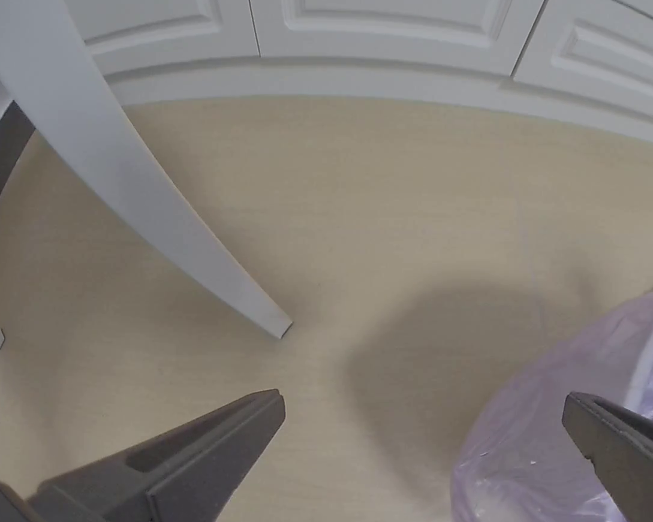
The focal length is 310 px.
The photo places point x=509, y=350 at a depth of 323 mm.
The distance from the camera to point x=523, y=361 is 316 mm.
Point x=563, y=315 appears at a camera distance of 328 mm.
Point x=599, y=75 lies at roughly 330 mm from the camera.
